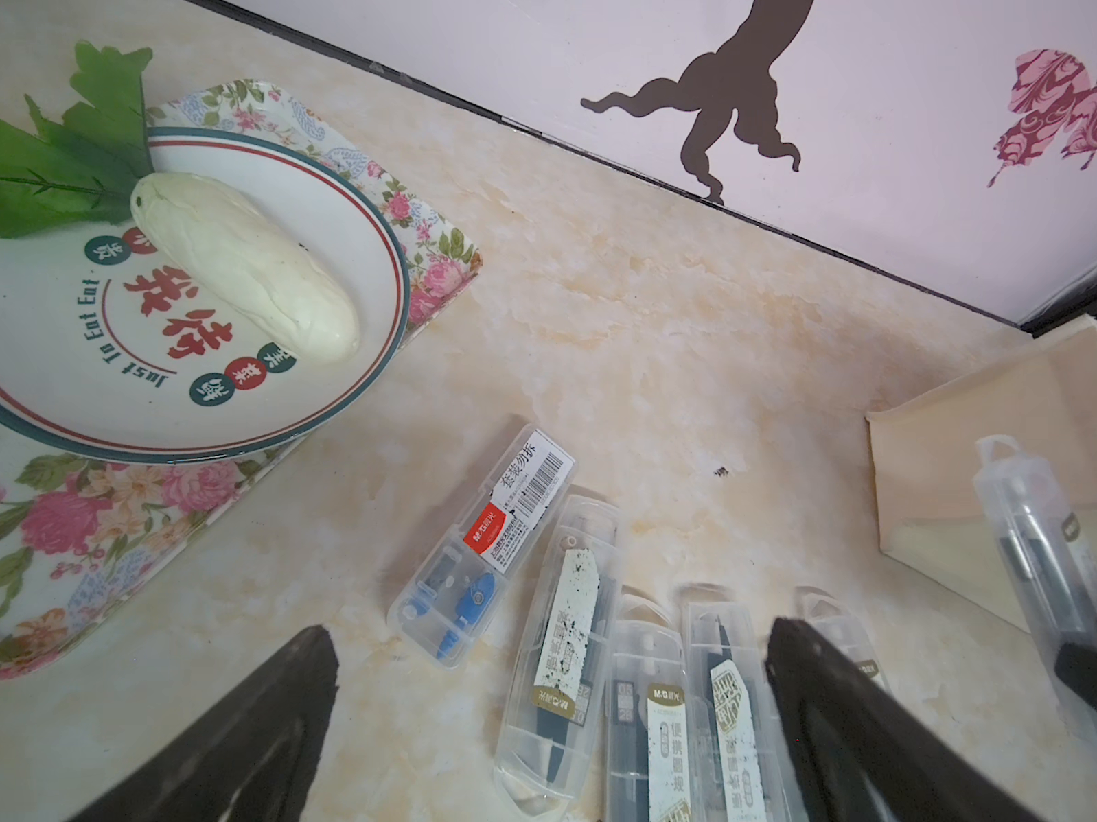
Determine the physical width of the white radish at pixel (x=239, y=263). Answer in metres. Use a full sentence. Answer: Width-wise, the white radish at pixel (x=239, y=263) comes in at 0.043 m.
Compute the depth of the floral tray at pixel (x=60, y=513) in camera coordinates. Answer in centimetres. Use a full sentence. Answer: The depth of the floral tray at pixel (x=60, y=513) is 19.3 cm.
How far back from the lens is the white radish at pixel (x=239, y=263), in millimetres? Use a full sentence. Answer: In this image, the depth of the white radish at pixel (x=239, y=263) is roughly 216 mm.
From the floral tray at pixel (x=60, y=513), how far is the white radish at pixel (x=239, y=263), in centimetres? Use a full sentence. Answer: The Euclidean distance from the floral tray at pixel (x=60, y=513) to the white radish at pixel (x=239, y=263) measures 12.3 cm.
